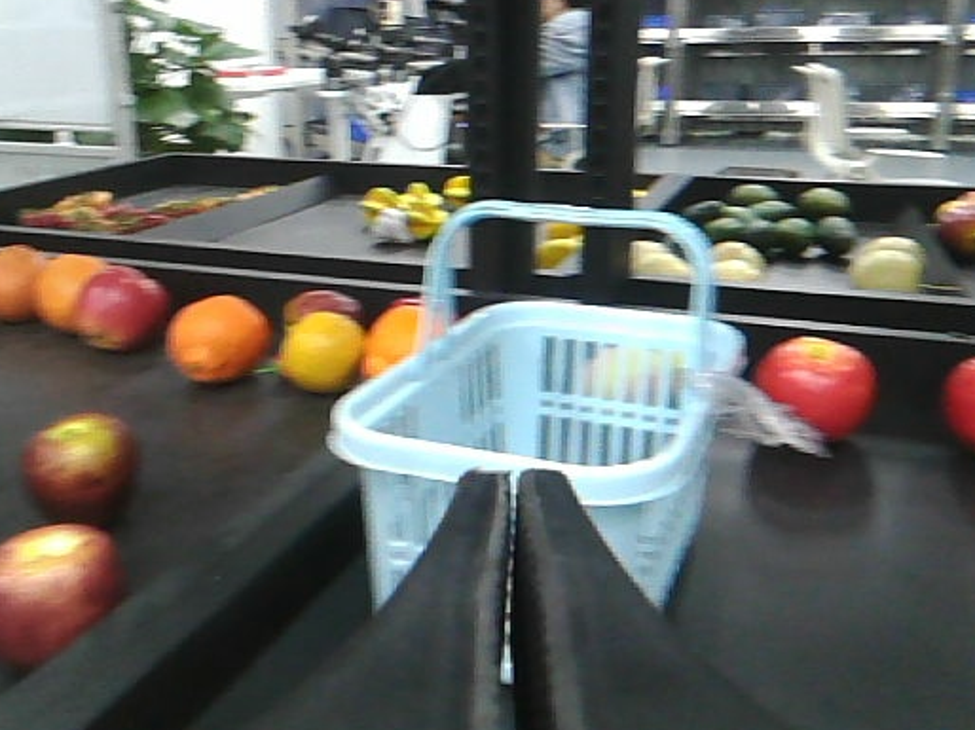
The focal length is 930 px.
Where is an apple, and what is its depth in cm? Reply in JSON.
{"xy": [46, 584], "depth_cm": 51.9}
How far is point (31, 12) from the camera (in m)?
2.01
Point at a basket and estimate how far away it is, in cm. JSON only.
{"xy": [588, 391], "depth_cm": 71.0}
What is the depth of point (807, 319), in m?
1.01
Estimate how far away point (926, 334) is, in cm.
88.6
